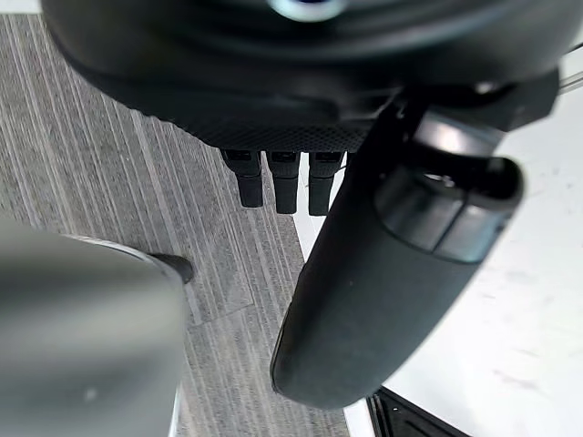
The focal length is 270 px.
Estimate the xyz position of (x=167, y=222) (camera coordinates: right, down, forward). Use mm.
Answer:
(-286, -19, 561)

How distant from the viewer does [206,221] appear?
59.5 centimetres

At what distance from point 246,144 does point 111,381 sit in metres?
0.14

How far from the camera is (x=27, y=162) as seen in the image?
0.47 m

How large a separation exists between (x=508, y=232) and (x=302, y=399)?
279mm

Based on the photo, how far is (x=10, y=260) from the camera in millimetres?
116

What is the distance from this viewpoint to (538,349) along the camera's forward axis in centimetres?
26.8

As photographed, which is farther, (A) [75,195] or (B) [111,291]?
(A) [75,195]

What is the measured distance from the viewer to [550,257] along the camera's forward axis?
0.24 m

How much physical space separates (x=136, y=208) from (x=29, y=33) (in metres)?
0.36

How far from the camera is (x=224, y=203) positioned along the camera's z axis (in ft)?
2.01

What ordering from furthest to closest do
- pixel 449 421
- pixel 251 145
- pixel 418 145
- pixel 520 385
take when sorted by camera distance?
pixel 449 421, pixel 520 385, pixel 251 145, pixel 418 145

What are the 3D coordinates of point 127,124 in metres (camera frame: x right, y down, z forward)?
(-0.355, -0.214, 0.538)

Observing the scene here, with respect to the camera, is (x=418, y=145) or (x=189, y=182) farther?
(x=189, y=182)

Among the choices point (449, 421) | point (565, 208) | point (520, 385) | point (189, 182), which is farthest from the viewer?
point (189, 182)

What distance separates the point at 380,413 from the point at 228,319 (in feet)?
1.23

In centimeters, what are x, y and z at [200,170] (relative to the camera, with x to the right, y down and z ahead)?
(-22.9, -13.4, 59.5)

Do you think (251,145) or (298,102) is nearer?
(298,102)

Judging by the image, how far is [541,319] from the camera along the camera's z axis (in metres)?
0.26

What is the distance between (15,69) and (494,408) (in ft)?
2.99

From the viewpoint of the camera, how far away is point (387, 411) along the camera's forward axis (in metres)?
0.54

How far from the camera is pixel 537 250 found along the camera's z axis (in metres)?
0.25

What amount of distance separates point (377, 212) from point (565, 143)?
26.1cm
